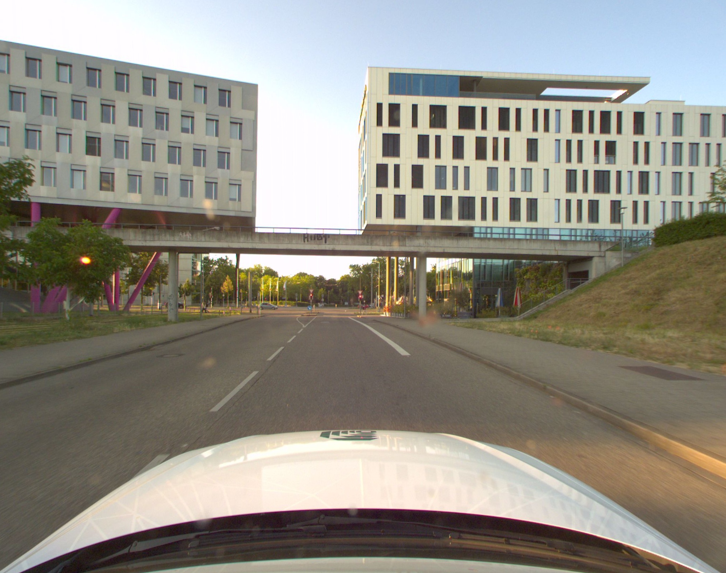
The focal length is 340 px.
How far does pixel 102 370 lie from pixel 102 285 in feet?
39.7

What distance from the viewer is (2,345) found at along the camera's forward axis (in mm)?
10450

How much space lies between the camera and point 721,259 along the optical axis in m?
19.8

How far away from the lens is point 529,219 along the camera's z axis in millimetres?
41204

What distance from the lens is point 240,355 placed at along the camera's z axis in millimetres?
9740

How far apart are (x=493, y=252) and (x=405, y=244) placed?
738 cm

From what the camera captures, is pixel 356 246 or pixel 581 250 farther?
pixel 581 250

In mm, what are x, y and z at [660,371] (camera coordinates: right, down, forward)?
(5499, 1575, 6669)

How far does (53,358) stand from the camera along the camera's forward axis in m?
8.56

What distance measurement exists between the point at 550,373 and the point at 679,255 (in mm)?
23144

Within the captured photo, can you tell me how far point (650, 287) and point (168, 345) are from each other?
25.1 metres

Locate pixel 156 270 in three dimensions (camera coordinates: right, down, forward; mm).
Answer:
(-36619, -2756, 58821)

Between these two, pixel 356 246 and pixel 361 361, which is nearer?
pixel 361 361

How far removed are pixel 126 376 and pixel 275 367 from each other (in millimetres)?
3134

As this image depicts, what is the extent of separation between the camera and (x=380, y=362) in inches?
334

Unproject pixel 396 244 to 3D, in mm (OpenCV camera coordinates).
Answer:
(2546, -3238, 27658)

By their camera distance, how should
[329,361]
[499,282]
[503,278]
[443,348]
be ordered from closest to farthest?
[329,361]
[443,348]
[499,282]
[503,278]

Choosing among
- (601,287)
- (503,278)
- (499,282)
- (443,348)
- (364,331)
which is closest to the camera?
(443,348)

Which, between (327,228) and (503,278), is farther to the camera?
(503,278)

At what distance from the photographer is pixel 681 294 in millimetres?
18184

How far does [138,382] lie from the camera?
253 inches

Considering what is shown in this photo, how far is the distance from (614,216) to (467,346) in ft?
147

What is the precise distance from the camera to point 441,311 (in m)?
34.9
